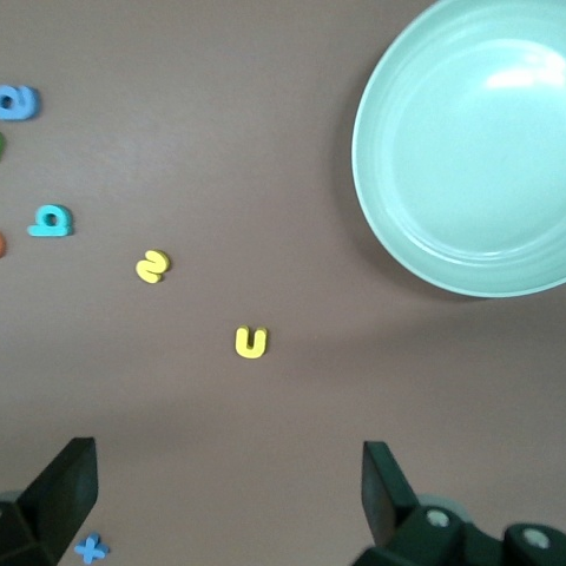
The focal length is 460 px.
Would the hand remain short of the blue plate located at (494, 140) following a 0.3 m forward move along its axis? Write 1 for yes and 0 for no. 0
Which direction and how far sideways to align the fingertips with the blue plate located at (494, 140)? 0.171 m right
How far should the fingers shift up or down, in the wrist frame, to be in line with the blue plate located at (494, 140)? 0.141 m up
